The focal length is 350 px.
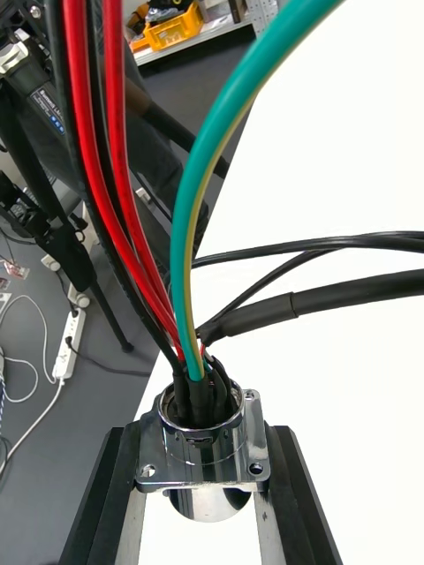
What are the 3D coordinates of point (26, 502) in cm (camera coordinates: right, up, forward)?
(-53.9, -65.8, 101.5)

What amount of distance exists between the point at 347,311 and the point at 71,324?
124.5 centimetres

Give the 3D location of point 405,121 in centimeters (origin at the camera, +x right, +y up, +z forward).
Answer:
(23.2, 18.9, 40.4)

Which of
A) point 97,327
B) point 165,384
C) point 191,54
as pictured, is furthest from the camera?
point 191,54

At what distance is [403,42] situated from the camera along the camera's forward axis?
1.585 feet

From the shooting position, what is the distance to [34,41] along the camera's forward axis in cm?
44.4

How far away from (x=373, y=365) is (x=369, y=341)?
0.069 feet

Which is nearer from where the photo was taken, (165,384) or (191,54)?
(165,384)

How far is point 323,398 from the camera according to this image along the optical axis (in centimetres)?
28.5

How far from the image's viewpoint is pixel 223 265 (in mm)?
409

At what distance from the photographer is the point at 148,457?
0.093m

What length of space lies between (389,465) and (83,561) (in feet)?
0.811

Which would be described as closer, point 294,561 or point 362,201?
point 294,561

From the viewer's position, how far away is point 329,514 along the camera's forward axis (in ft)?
0.799

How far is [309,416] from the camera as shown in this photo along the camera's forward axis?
0.927 ft

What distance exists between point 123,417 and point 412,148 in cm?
100.3

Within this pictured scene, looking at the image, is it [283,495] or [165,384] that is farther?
[165,384]

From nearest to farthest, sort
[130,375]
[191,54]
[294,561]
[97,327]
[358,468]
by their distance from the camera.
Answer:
[294,561] → [358,468] → [130,375] → [97,327] → [191,54]

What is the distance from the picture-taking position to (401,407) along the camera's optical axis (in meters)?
0.258

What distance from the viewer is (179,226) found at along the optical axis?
6.1cm

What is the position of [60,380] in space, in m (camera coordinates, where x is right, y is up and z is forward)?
(-0.518, -0.346, 1.202)

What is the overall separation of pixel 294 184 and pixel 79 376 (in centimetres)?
105.5

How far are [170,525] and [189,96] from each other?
7.290 feet
